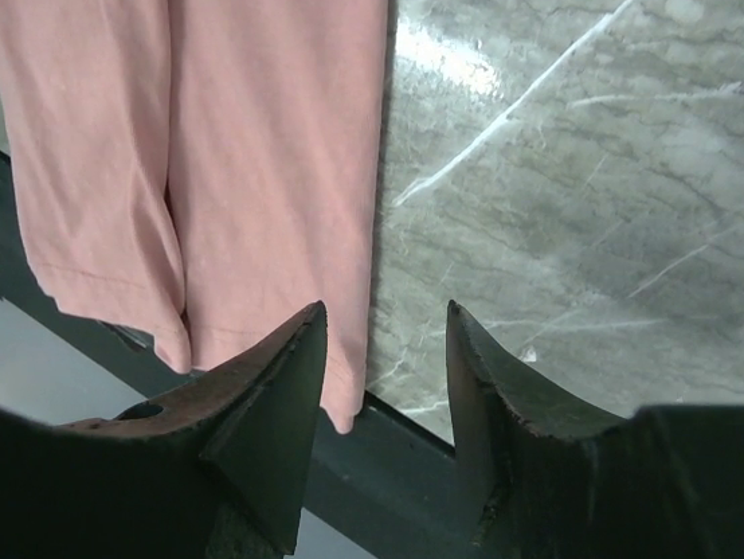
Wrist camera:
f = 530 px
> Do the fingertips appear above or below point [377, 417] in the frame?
Above
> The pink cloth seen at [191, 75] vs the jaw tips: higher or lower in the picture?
Higher
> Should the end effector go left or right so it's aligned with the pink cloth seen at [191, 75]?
Left
